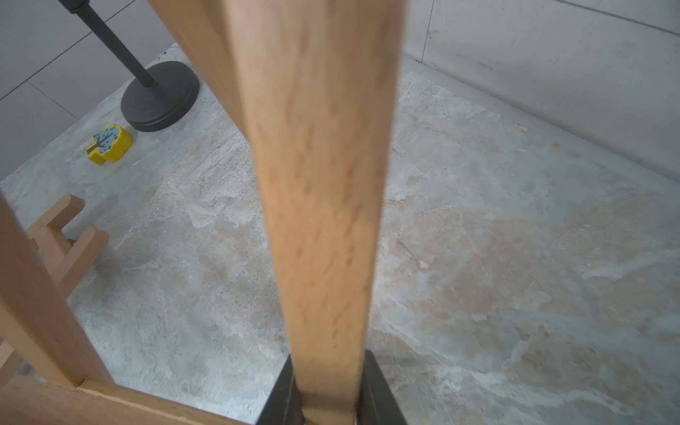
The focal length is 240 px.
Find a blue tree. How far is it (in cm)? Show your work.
Position in the image: (108, 145)
Edge pixels: (93, 162), (122, 128)
Apparent span = sqrt((122 - 93)^2 + (162 - 128)^2) = 45 px
Physical span ≈ 6.0 cm
Depth = focal length * physical span / apparent span = 240 * 6.0 / 45 = 32.0 cm
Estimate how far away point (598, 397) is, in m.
0.16
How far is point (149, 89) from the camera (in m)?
0.35
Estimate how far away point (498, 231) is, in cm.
21.2
